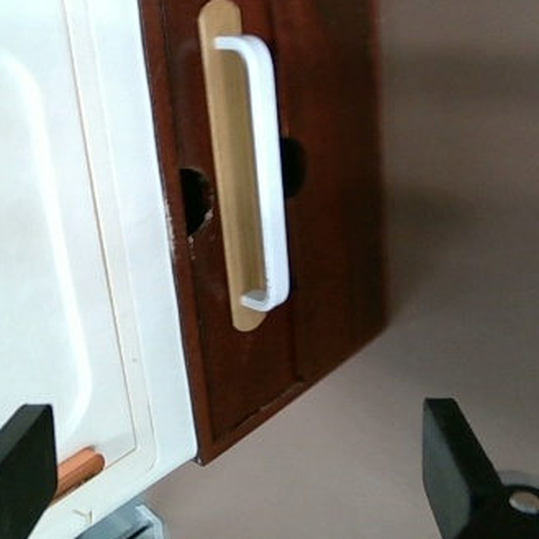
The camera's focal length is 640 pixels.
Input: Looking at this frame, how far are the fingertips from the white bar handle seen at (264, 174)? Reply in plain English.
Output: I'd put it at 20.8 centimetres.
